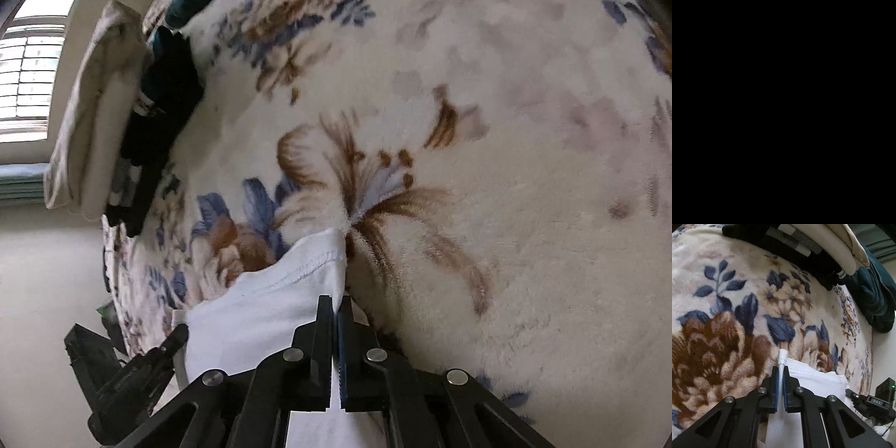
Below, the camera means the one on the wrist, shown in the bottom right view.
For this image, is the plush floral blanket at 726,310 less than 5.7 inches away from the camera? Yes.
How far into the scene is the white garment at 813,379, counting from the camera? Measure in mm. Somewhere near 149 millimetres.
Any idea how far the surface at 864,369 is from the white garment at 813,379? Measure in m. About 0.42 metres apart.
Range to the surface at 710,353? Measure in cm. About 8 centimetres from the camera.
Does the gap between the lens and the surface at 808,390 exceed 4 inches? No.
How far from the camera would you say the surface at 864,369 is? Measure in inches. I'd say 15 inches.
